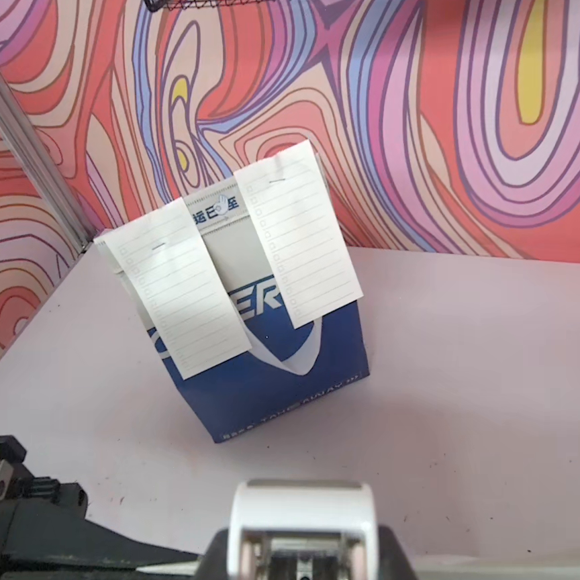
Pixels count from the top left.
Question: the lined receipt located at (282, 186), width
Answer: Around 7 centimetres

